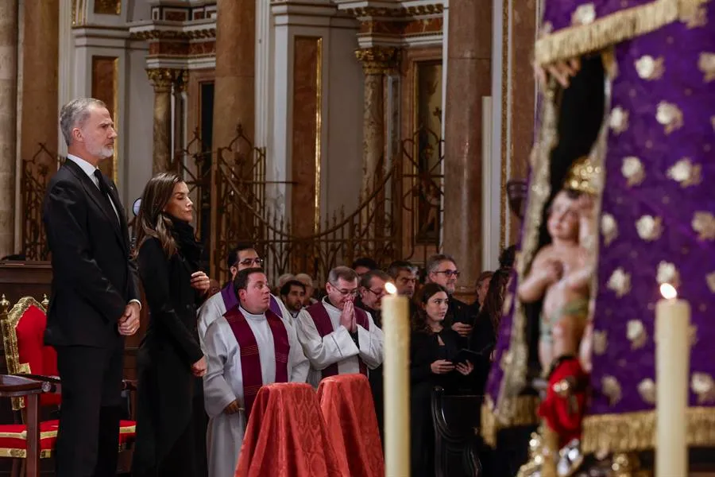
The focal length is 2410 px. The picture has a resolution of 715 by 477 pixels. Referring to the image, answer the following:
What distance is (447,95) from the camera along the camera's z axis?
66.0 ft

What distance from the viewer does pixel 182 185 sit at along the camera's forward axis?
11568 mm

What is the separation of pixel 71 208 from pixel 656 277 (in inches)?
196

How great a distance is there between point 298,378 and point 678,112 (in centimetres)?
861

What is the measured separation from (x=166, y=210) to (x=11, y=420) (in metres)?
2.09

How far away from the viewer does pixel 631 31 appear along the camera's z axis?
511cm

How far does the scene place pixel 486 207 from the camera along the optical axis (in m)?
19.7

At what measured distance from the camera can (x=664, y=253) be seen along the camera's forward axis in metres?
5.03

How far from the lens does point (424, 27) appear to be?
27.9 metres

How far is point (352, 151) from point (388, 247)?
4533 millimetres

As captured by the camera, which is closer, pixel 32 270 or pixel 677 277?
pixel 677 277

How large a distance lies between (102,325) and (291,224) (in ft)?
54.5

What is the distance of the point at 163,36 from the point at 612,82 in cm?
2867

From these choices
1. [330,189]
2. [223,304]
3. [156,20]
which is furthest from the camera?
[156,20]

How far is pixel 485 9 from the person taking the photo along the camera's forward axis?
19.8 meters

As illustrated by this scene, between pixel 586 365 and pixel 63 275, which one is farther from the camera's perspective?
pixel 63 275

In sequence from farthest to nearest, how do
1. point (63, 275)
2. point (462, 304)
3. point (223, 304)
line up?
point (462, 304)
point (223, 304)
point (63, 275)

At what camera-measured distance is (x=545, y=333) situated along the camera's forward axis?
17.8ft

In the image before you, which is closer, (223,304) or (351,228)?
(223,304)

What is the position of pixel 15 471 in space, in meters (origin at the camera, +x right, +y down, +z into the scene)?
(-1.71, 1.16, 12.07)

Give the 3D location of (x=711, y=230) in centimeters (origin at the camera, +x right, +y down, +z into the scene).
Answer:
(73, -2, 501)

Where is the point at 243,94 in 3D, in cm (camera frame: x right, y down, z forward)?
(-122, -154, 2584)

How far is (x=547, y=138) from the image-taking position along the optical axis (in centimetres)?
541
